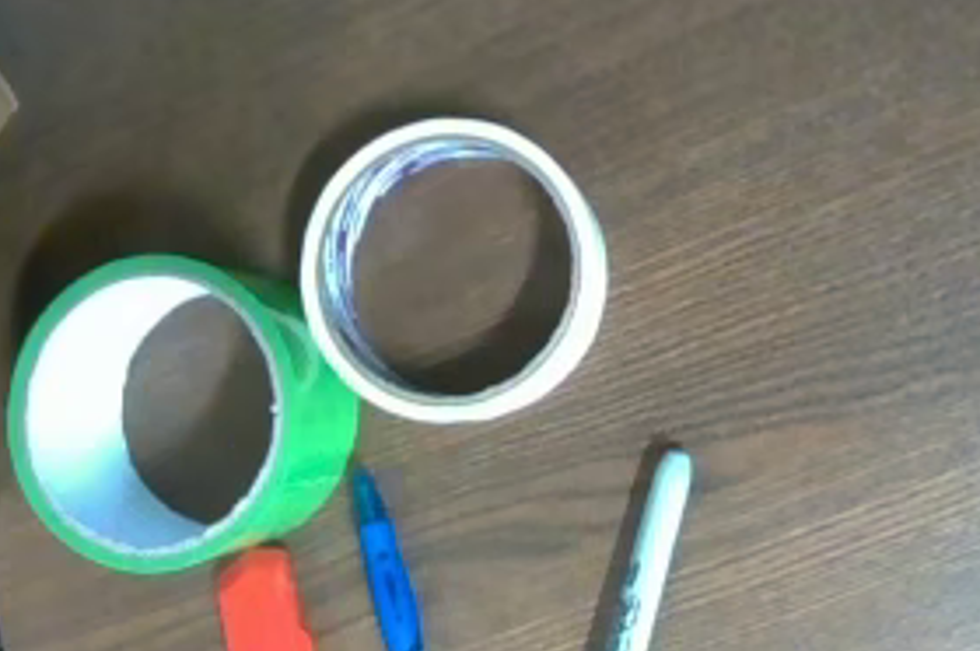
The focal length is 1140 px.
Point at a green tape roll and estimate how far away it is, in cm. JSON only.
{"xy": [92, 498], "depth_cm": 33.8}
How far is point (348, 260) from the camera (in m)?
0.361
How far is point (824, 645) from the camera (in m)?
0.329
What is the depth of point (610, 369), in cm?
34.9
